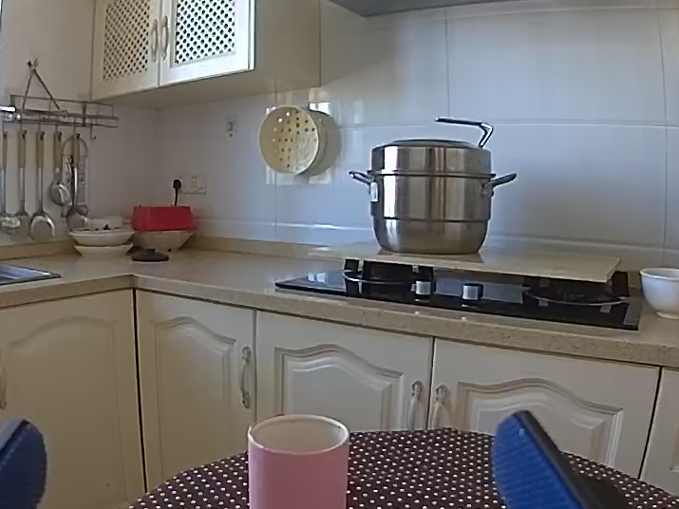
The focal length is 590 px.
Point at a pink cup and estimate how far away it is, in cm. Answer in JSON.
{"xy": [296, 455], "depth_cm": 42.6}
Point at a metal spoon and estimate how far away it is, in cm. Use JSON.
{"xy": [43, 219], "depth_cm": 187.1}
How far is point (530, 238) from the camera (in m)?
1.43
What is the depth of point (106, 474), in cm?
147.4
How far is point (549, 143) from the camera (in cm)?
137.0
